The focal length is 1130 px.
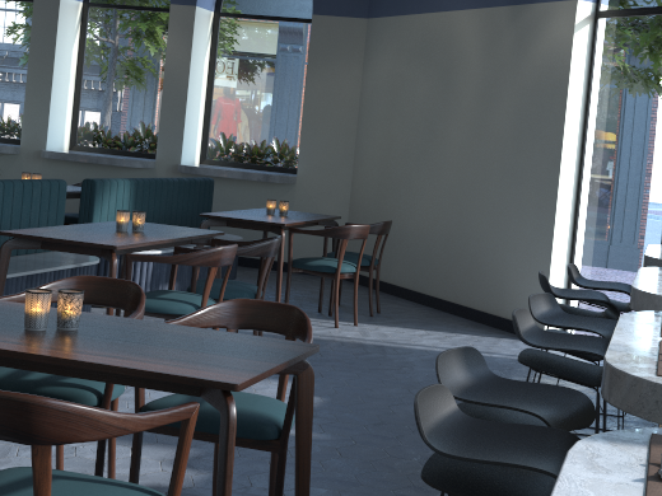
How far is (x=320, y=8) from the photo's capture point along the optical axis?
11543 millimetres

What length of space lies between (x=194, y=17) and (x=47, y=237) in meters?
6.30

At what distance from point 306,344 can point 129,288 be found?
1.09m

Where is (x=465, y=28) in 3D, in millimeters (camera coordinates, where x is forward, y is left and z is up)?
(9834, -1185, 1943)

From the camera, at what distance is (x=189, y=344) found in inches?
139

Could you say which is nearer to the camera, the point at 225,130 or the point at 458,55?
the point at 458,55

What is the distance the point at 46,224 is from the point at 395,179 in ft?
12.7

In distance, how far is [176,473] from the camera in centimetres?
297

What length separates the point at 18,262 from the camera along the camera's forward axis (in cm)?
734

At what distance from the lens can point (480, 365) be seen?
11.1 ft

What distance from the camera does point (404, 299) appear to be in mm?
10529

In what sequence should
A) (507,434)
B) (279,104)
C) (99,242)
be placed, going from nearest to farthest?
(507,434) → (99,242) → (279,104)

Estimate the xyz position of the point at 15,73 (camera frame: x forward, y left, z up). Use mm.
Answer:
(13189, 3603, 2018)

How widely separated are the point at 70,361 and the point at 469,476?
3.90ft

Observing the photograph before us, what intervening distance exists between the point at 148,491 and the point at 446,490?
89 centimetres

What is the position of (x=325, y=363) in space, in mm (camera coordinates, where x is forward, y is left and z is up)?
(7261, 31, -726)

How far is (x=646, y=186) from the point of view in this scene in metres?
8.08

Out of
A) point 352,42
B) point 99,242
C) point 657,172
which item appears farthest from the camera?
point 352,42

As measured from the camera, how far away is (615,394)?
2.34 metres

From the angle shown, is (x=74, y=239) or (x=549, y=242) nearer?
(x=74, y=239)

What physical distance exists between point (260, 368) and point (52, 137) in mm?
9959

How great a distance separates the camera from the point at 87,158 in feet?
39.7

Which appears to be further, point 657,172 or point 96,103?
point 96,103
